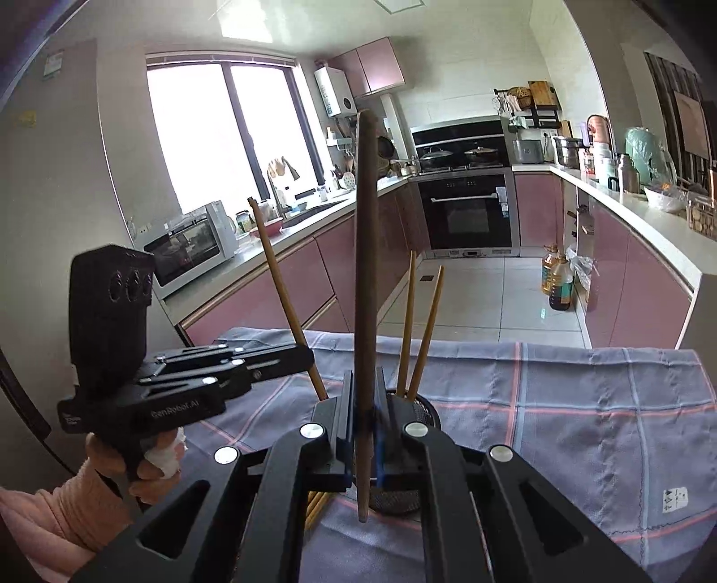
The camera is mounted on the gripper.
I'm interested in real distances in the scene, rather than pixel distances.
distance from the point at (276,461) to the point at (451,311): 6 feet
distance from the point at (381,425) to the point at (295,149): 8 feet
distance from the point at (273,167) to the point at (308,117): 3 feet
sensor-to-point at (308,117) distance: 7 feet
